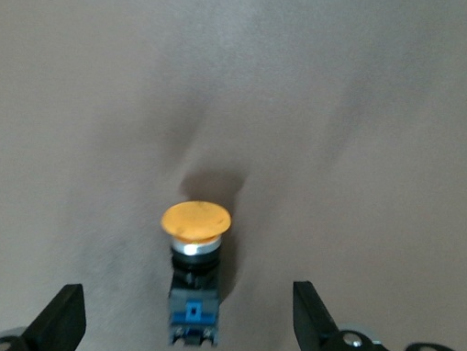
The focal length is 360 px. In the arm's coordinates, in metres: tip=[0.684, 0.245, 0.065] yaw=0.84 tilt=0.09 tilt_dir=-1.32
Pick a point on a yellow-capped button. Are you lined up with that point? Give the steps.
Yellow-capped button: pixel (194, 259)
Where the gripper would land: (195, 256)
Offset right in the picture ≈ -0.001 m
Offset up in the picture ≈ -0.002 m
Picture right, in the arm's axes = (cos(yaw), sin(yaw)) = (cos(0.84), sin(0.84)) = (0.667, 0.745)
Picture up, in the arm's axes = (-sin(yaw), cos(yaw)) = (-0.745, 0.667)
Move = offset right · picture right + offset up · picture up = -0.001 · (0.667, 0.745) + (-0.002) · (-0.745, 0.667) = (0.001, -0.002) m
Target = tip + move = (0.684, 0.245) + (0.001, -0.002) = (0.685, 0.243) m
Length of the move = √(0.001² + (-0.002)²) = 0.002 m
Lined up (within 0.02 m)? 0.002 < 0.02, so yes
